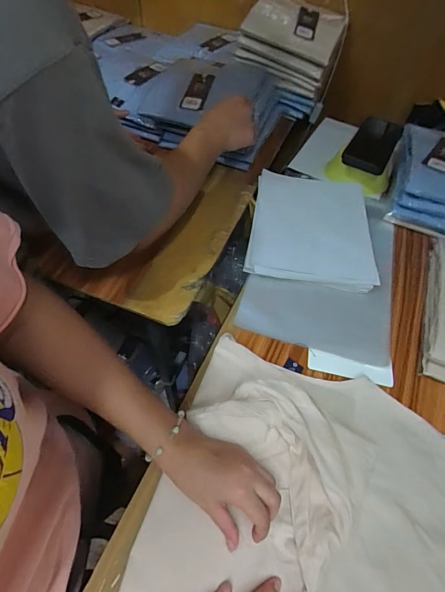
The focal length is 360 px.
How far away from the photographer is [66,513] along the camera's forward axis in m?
0.317

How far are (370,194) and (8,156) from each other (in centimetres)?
64.8

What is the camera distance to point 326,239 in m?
0.642

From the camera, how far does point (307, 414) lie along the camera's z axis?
0.426 meters

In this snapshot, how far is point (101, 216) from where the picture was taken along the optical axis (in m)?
0.399

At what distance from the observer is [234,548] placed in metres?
0.369

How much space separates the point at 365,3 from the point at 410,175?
0.606 m

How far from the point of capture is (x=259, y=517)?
358mm

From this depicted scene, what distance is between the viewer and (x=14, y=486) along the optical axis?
0.601 ft

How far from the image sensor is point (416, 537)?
390mm

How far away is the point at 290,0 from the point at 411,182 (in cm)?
57.0

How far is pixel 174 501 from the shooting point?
39.6 centimetres

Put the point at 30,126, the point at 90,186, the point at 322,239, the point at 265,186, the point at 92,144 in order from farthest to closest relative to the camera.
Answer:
the point at 265,186, the point at 322,239, the point at 90,186, the point at 92,144, the point at 30,126

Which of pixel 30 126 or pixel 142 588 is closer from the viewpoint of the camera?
pixel 30 126

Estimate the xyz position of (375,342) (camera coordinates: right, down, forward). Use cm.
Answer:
(22.9, 7.1, 53.5)

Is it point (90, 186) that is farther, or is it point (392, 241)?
point (392, 241)

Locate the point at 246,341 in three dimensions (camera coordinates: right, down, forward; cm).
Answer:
(3.6, 6.8, 52.7)

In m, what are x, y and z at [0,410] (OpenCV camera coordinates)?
(-0.112, 0.058, 0.180)

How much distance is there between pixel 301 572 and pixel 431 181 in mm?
632

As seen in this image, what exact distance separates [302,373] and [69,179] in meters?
0.377

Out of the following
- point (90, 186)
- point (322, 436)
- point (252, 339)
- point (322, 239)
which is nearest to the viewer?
point (90, 186)

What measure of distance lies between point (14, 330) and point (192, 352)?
44.5 cm

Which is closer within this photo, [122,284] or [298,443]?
[298,443]
